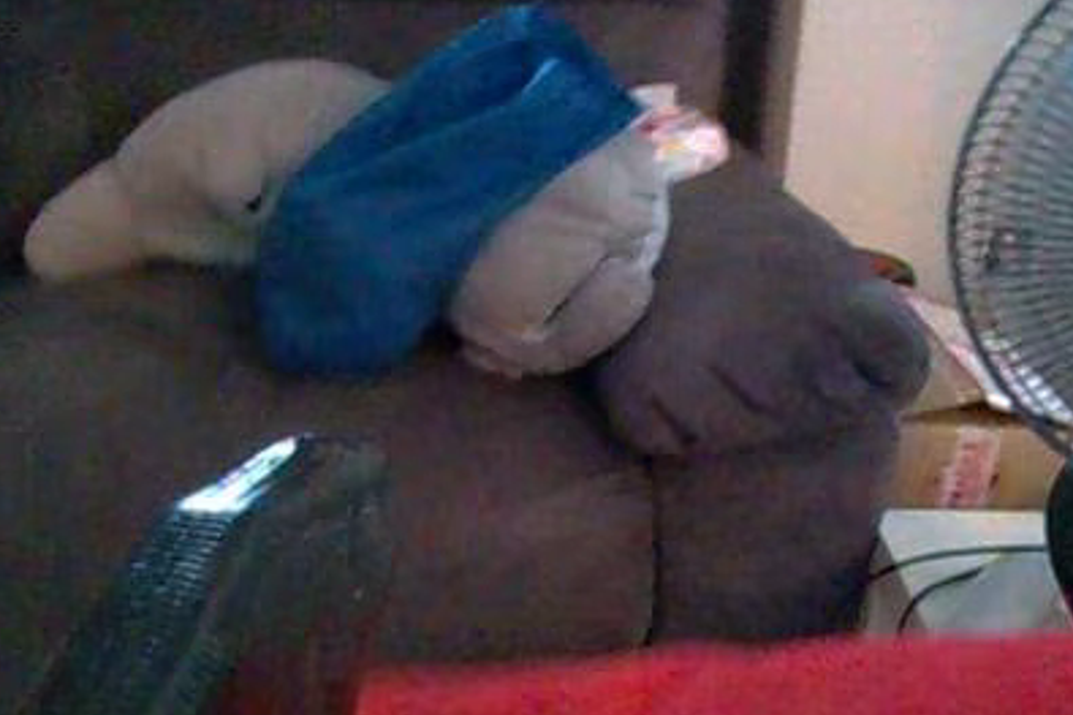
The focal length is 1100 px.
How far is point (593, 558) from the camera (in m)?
0.91
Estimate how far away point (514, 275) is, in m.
0.92
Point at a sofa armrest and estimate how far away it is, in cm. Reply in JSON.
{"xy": [770, 341], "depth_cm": 86.9}
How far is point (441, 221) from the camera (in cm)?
89.8
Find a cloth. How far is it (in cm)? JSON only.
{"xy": [376, 227], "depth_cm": 88.5}
